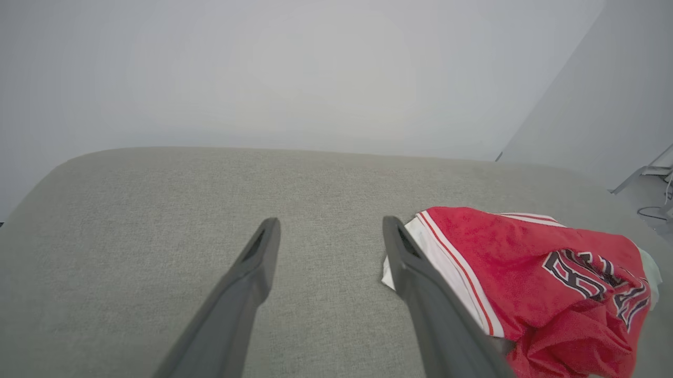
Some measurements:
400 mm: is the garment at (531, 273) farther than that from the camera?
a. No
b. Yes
a. No

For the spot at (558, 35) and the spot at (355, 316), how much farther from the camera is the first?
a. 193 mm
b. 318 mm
b. 318 mm

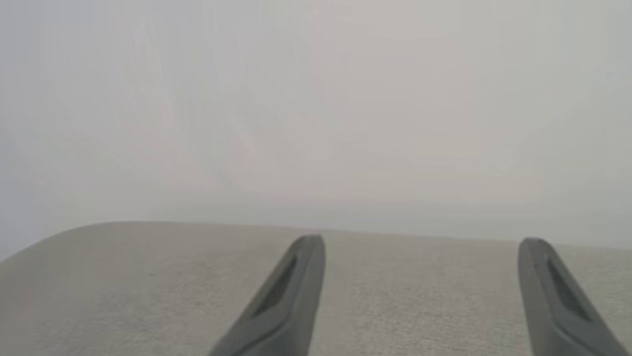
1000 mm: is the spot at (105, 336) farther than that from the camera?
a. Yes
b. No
b. No

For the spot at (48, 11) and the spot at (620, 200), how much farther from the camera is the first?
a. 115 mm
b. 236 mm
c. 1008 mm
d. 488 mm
b. 236 mm

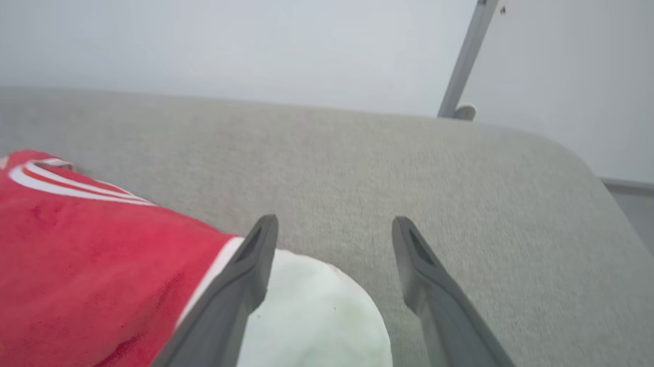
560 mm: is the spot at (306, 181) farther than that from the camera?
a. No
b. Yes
a. No

